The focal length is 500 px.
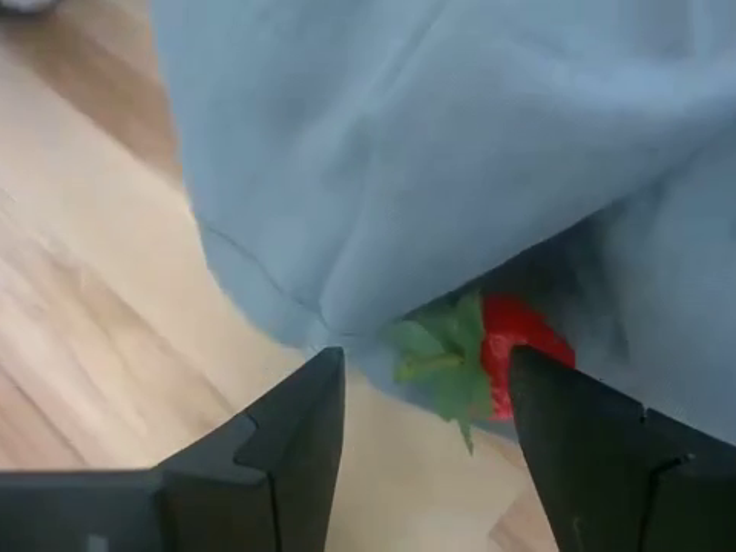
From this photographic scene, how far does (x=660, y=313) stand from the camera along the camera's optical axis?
96 mm

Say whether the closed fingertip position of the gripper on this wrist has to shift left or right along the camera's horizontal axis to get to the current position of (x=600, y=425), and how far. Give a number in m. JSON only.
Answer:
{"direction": "right", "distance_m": 0.019}

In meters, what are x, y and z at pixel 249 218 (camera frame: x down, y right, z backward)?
(-0.016, -0.032, -0.138)

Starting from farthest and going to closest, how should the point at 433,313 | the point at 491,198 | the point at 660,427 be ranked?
the point at 433,313 > the point at 491,198 > the point at 660,427

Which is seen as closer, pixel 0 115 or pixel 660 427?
pixel 660 427

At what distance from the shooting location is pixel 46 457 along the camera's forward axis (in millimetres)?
185

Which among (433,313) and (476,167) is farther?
(433,313)

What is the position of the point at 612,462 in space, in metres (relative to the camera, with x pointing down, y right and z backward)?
(0.025, 0.033, -0.065)

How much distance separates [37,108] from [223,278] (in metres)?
0.138

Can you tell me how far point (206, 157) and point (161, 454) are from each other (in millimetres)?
102

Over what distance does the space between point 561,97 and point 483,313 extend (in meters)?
0.054

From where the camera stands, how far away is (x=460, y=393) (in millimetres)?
122

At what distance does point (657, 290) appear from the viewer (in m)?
0.094

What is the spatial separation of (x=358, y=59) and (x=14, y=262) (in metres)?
0.171

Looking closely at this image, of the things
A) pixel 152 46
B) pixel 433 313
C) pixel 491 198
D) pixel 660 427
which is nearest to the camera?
pixel 660 427

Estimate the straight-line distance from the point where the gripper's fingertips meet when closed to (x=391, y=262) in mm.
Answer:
24

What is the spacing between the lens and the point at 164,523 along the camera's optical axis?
3.6 cm

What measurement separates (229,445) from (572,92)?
0.258 ft

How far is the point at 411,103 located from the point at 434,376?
6.4 cm

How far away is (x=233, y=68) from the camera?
136mm

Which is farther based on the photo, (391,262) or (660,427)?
(391,262)

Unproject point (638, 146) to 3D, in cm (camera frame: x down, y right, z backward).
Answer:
(-2.2, 4.7, -8.4)

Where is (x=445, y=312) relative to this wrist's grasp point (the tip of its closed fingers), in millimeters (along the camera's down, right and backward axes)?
(-11, 5, -11)

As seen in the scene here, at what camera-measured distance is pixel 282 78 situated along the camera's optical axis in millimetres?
129

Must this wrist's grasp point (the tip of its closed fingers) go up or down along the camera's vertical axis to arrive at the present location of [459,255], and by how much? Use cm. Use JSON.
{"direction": "up", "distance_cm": 2.4}

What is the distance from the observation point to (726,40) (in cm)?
8.1

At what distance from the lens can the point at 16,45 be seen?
21.9 cm
